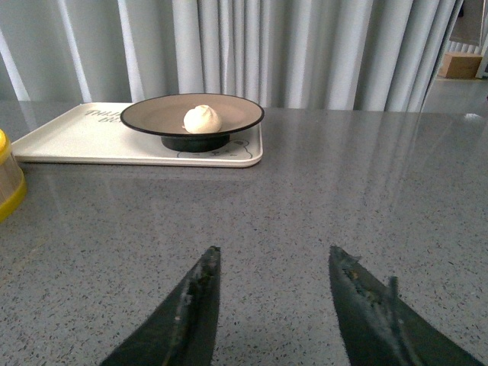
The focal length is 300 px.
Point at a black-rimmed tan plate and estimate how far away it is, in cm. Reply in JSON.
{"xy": [156, 116], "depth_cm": 52.6}
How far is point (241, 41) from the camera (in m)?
0.631
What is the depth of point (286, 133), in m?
0.560
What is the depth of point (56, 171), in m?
0.417
